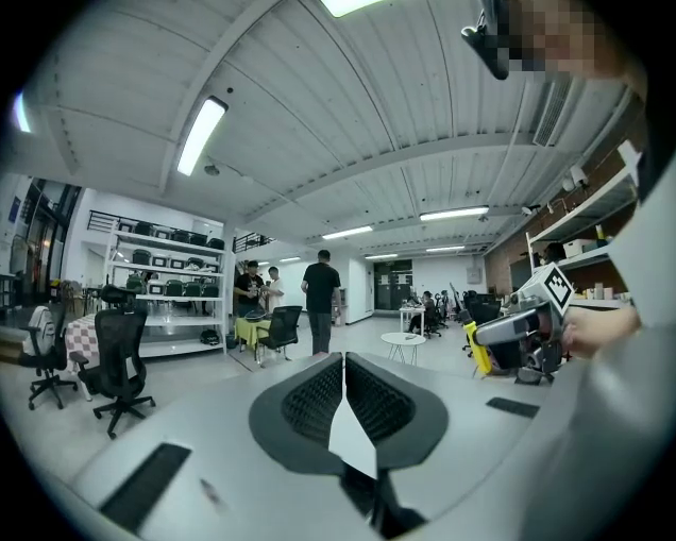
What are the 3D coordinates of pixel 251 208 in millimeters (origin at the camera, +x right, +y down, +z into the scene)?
(-1869, -1333, 3116)

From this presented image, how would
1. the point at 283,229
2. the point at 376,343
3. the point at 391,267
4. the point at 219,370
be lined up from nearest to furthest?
the point at 219,370
the point at 376,343
the point at 283,229
the point at 391,267

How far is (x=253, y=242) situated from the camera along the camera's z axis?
6462 millimetres

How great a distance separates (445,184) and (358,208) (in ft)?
5.651

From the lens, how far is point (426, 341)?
10.645ft

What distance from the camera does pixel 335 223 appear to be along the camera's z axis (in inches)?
157.46

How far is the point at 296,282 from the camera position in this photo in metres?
5.884

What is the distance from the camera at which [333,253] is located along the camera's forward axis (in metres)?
5.496

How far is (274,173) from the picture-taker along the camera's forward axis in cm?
214.0

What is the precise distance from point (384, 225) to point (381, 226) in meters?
0.083

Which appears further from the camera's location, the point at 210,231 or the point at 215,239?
the point at 210,231

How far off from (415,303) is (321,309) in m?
3.394

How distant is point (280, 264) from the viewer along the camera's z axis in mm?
6185

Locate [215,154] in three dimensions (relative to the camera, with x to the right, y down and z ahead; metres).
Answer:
(-1.636, -1.544, 1.562)

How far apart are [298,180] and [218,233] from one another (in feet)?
23.475

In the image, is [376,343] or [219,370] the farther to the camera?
[376,343]

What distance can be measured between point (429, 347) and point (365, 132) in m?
3.823

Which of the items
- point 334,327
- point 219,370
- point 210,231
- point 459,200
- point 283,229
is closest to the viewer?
point 219,370

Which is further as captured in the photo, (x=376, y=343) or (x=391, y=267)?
(x=391, y=267)

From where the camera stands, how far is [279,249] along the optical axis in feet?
19.331

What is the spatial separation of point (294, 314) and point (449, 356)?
2759 mm

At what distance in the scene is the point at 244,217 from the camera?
11.077 ft

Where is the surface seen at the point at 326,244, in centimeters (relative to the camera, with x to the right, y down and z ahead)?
(-37.5, -85.8, 533.4)
